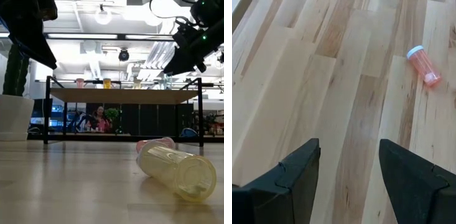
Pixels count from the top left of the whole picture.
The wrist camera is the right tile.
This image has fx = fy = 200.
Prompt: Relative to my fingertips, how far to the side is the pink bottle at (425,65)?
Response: right 12.5 centimetres

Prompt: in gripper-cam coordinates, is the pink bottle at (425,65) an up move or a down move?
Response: up

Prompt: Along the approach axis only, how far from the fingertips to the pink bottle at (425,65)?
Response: 21.2 centimetres

